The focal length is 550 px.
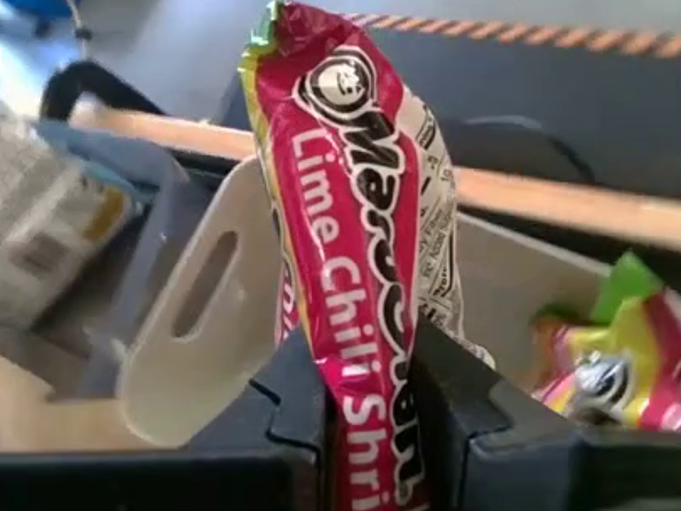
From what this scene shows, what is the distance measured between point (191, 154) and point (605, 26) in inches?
47.09

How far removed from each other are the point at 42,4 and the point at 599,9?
194.1 cm

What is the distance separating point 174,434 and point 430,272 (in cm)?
18.2

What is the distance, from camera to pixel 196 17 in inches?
70.10

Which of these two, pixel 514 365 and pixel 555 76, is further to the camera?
pixel 555 76

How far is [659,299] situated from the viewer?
0.630 ft

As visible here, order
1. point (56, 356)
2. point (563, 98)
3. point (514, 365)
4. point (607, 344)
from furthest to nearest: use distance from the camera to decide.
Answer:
1. point (563, 98)
2. point (56, 356)
3. point (514, 365)
4. point (607, 344)

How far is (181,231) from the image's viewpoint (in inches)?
11.20

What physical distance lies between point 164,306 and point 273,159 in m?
0.183

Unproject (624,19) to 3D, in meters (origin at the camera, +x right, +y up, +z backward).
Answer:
(0.621, 0.518, -1.215)

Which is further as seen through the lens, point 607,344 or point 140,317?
point 140,317

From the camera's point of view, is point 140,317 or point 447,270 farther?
point 140,317

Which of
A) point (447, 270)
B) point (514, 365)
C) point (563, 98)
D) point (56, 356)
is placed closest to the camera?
point (447, 270)

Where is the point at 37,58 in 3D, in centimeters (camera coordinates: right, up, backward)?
(-119.4, 77.8, -205.6)

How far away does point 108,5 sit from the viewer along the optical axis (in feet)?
6.512

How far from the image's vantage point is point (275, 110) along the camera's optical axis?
8.2 centimetres

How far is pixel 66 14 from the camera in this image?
2070 mm

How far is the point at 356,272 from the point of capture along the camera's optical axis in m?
0.076

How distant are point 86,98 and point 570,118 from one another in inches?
37.24

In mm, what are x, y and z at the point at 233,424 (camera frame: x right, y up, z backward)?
(-13, -20, -63)

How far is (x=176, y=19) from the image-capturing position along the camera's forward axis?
1.815m

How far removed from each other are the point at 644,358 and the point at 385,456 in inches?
5.85

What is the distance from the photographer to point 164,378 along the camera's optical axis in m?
0.243
